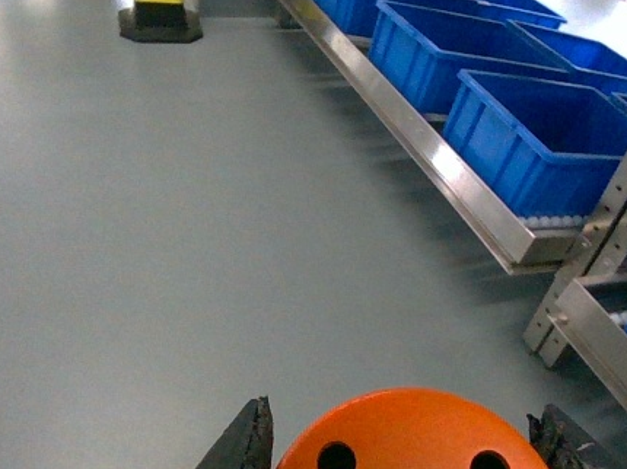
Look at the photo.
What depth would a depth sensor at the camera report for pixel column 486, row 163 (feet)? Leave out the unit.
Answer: 4.4
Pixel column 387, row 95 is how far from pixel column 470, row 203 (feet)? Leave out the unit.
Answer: 1.5
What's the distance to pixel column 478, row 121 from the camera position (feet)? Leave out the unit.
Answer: 4.4
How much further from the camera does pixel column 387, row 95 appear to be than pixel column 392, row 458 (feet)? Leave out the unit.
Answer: 5.1
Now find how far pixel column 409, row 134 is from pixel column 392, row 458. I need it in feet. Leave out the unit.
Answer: 4.9
